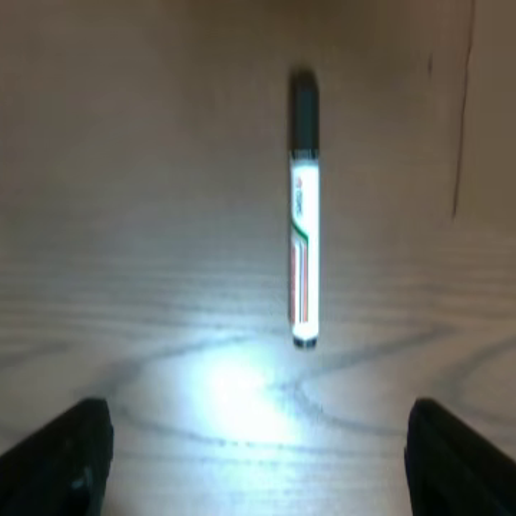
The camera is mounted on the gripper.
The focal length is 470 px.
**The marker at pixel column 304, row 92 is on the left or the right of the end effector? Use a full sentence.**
The marker at pixel column 304, row 92 lies to the gripper's right.

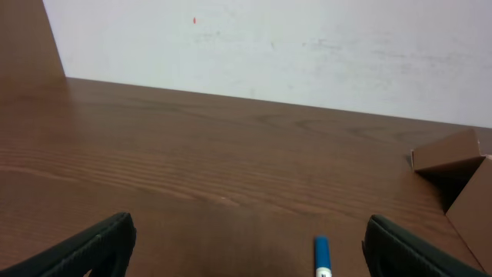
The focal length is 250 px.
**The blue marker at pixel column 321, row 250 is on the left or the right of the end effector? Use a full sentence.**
The blue marker at pixel column 321, row 250 lies to the gripper's right.

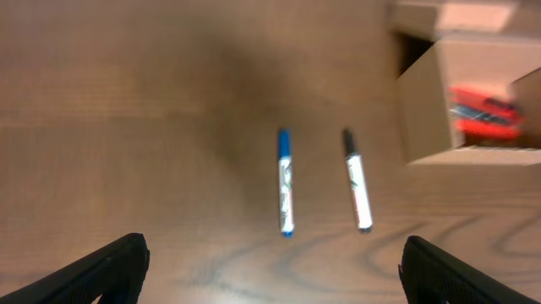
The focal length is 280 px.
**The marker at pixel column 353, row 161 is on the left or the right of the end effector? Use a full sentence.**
The marker at pixel column 353, row 161 lies to the gripper's right.

